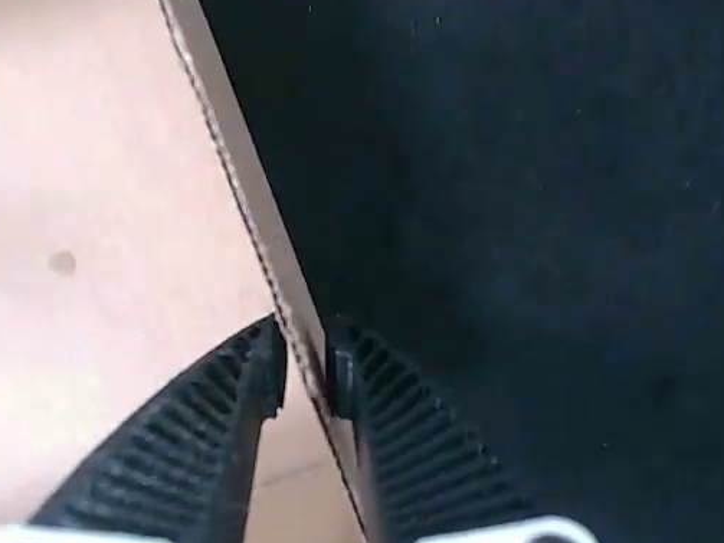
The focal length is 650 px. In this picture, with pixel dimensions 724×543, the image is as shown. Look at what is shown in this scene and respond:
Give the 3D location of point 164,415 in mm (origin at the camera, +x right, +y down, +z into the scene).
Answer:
(-31, 23, 103)

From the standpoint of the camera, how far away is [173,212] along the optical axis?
15.4 centimetres

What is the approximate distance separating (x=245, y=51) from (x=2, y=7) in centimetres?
5.4

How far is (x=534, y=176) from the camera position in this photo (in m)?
0.15

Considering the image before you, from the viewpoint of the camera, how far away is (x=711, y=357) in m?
0.16

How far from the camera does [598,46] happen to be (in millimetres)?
144

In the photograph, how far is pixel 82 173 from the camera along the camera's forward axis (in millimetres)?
157

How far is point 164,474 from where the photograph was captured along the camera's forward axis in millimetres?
93

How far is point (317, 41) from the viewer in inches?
5.58

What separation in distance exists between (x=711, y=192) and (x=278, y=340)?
0.10m

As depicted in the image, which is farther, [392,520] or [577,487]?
[577,487]

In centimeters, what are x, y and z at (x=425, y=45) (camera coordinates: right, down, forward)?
(1.4, -5.0, 14.3)

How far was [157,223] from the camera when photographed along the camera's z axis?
0.508ft

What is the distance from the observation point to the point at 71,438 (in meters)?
0.17

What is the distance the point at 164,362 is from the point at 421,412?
0.267 ft

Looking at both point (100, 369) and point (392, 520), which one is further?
point (100, 369)

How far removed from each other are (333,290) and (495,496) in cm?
7.4

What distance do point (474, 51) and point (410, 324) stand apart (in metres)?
0.06

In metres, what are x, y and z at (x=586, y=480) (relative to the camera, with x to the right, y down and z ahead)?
(0.056, 0.052, 0.168)

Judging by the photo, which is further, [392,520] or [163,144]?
[163,144]

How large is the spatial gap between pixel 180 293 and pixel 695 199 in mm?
122
